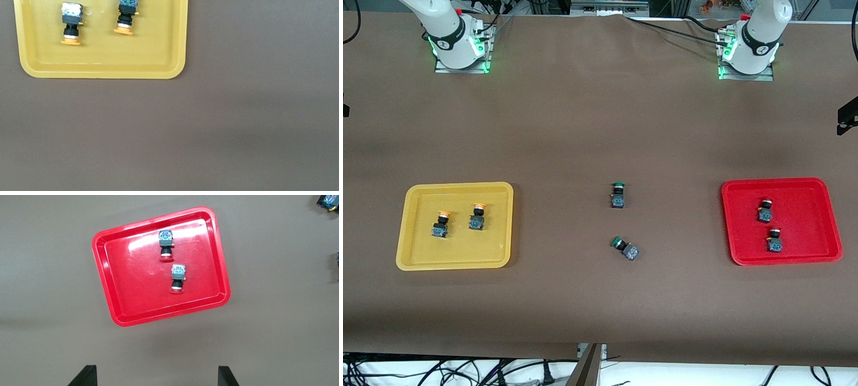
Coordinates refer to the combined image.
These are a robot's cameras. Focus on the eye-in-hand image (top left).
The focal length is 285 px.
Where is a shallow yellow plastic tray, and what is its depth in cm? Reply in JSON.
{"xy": [103, 68], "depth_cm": 59.3}
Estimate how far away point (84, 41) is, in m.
0.589
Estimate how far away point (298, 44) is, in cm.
57.7
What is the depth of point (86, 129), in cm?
64.1
